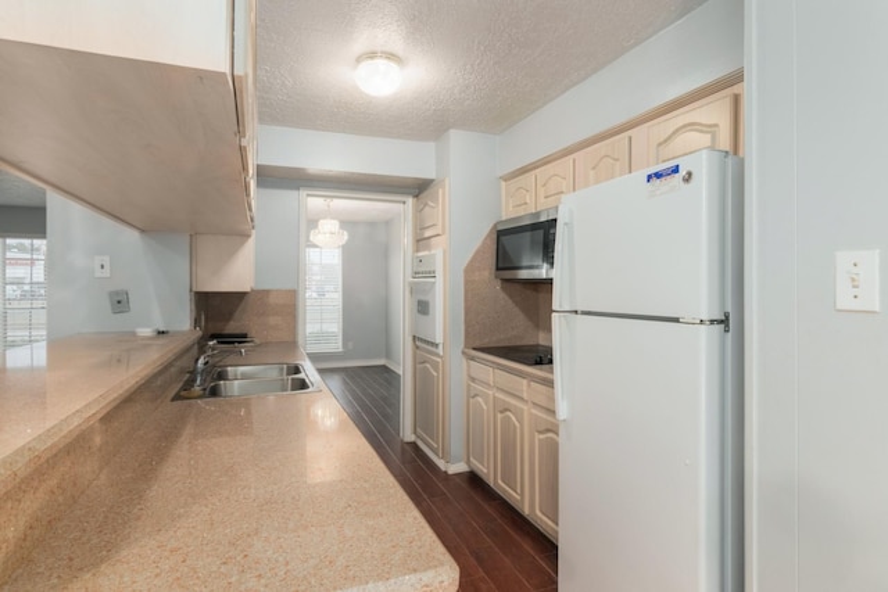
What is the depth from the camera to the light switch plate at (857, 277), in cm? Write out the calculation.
Opposite edges: (857, 250), (857, 311)
True size across the view: about 12.9 cm
Apparent size = 311 - 250 = 61 px
Focal length: about 460 px
Distance = focal length * true size / apparent size = 460 * 12.9 / 61 = 97.3 cm
